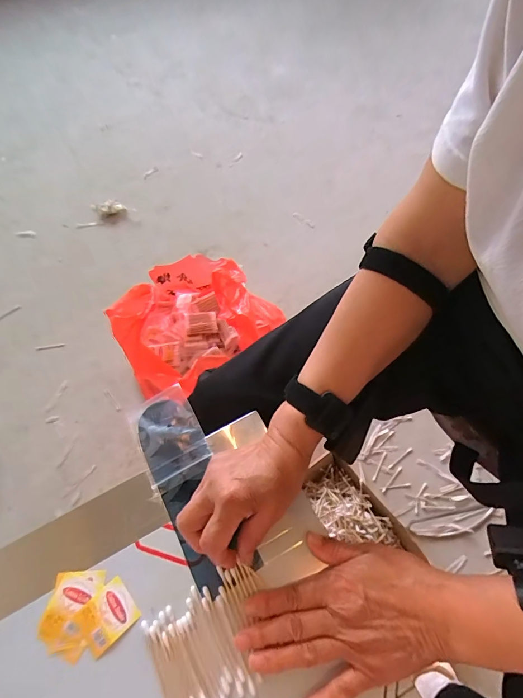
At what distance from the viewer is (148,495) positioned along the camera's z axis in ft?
1.16

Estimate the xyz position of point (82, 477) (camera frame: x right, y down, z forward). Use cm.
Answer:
(-40.2, 28.8, 80.5)

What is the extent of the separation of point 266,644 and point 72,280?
1.05m

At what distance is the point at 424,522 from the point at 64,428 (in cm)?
82.5

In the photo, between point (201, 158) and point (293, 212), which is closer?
point (293, 212)

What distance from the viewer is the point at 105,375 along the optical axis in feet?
2.95

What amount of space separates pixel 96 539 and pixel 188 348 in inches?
19.81

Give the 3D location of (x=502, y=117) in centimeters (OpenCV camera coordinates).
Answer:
(12.0, -11.5, 17.8)

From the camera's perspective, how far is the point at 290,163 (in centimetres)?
123.7

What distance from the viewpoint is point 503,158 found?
0.19m

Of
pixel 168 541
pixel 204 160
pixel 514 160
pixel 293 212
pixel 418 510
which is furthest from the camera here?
pixel 204 160

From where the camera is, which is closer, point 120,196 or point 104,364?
point 104,364

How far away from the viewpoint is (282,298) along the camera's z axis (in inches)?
39.74

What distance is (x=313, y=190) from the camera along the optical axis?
1.21 meters

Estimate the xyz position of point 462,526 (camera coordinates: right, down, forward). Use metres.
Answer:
(0.402, 0.355, 0.718)

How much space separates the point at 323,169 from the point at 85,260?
851mm

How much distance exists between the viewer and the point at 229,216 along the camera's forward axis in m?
1.12

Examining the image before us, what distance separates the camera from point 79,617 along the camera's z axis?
0.998ft

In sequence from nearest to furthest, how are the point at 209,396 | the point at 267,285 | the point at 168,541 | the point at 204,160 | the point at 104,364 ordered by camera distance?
1. the point at 168,541
2. the point at 209,396
3. the point at 104,364
4. the point at 267,285
5. the point at 204,160

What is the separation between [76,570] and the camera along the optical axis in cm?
32.4

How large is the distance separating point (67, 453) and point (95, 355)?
0.806 feet

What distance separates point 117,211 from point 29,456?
76.9 cm

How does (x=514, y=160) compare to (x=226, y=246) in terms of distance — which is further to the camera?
(x=226, y=246)
